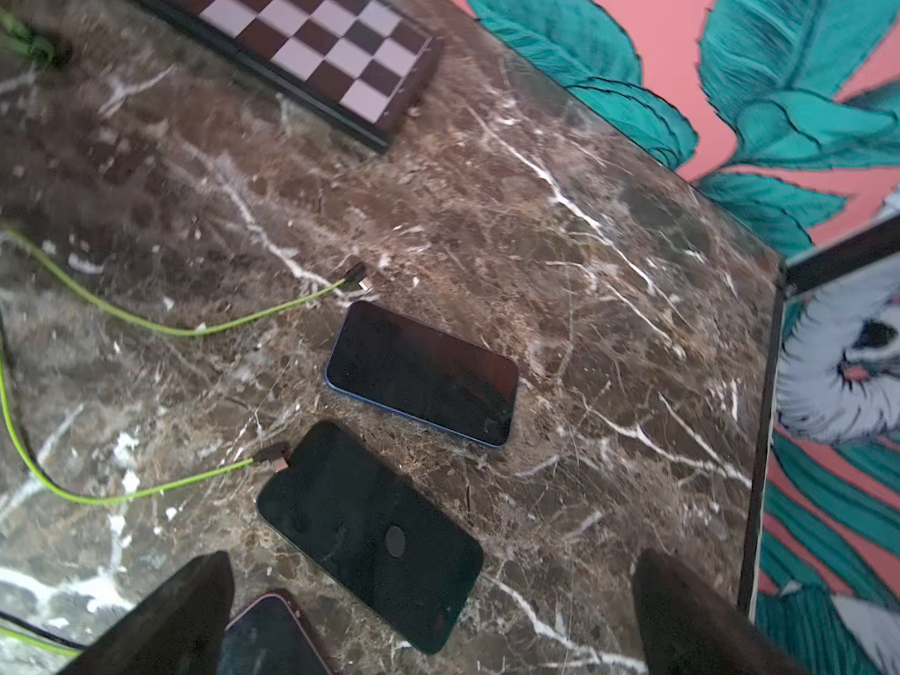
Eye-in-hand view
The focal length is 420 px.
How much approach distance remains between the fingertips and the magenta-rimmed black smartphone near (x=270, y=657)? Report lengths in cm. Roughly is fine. Roughly 7 centimetres ahead of the tips.
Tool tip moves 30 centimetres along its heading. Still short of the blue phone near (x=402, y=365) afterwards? No.
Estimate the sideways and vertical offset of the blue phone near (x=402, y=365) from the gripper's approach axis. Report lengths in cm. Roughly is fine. The alignment correction needed for the blue phone near (x=402, y=365) in the tool frame is 2 centimetres to the left and 7 centimetres down.
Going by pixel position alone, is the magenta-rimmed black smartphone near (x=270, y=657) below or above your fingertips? The magenta-rimmed black smartphone near (x=270, y=657) appears below the fingertips in the image.
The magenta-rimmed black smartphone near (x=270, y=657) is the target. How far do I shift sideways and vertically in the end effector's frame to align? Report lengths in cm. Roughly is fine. Aligning the claw with the magenta-rimmed black smartphone near (x=270, y=657) in the gripper's frame takes 9 centimetres to the left and 17 centimetres down.
